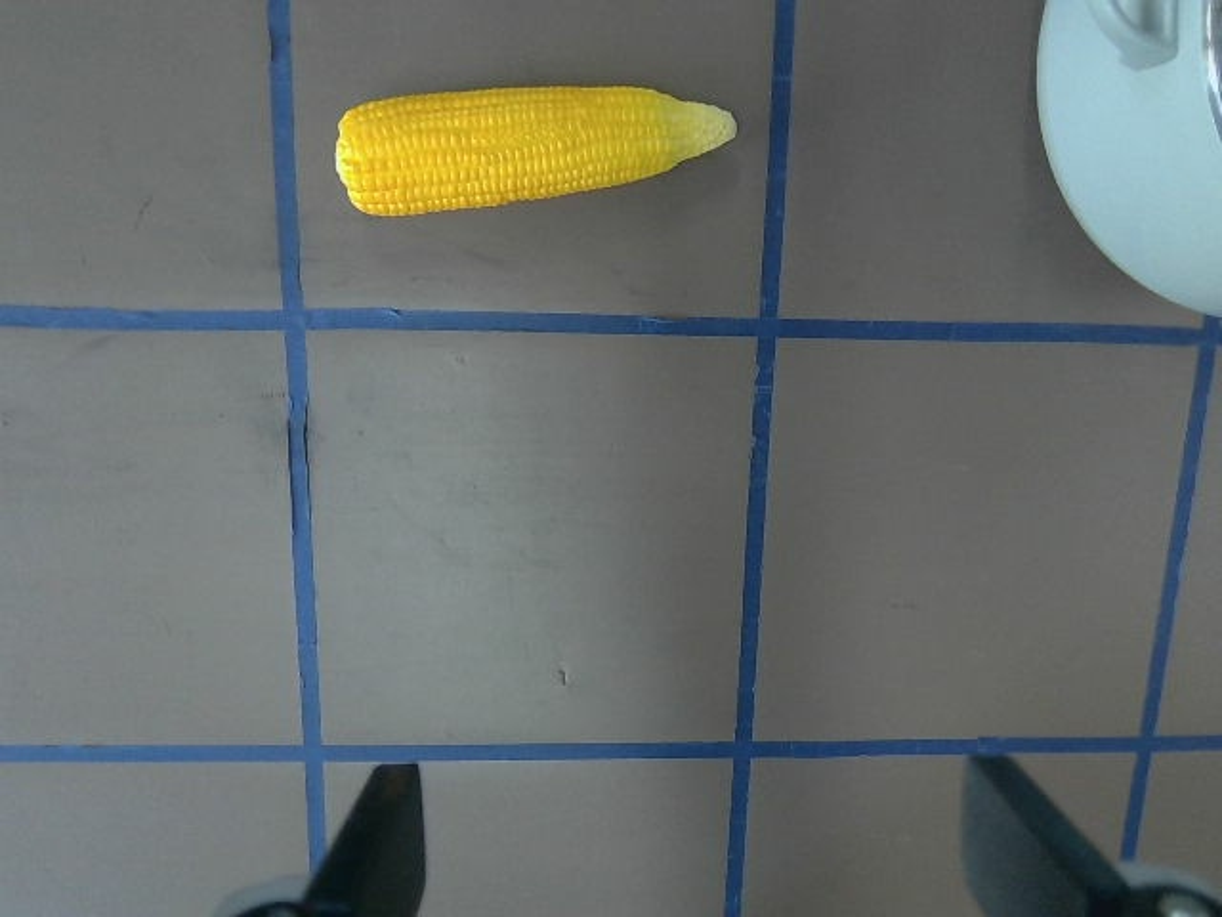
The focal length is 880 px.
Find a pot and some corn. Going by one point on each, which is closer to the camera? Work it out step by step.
Pot: pixel (1127, 67), depth ≈ 34.4 cm
Corn: pixel (485, 148), depth ≈ 39.0 cm
Comparison: 34.4 < 39.0
Closer to the camera: pot
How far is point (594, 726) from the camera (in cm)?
49.4
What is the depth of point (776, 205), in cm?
44.4
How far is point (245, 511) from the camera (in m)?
0.46
